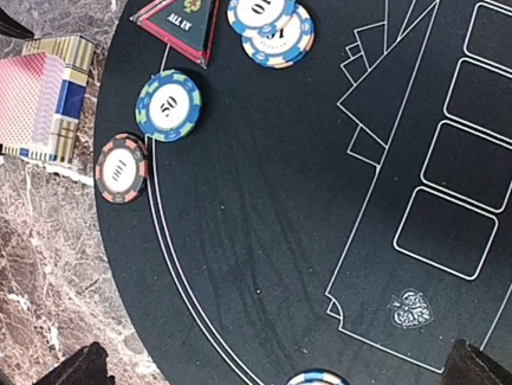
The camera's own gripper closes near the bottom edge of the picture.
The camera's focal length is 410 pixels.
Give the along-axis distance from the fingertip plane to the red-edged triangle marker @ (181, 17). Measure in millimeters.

190

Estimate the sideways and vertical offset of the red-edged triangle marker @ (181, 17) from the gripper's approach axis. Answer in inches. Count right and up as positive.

(-2.4, 2.8)

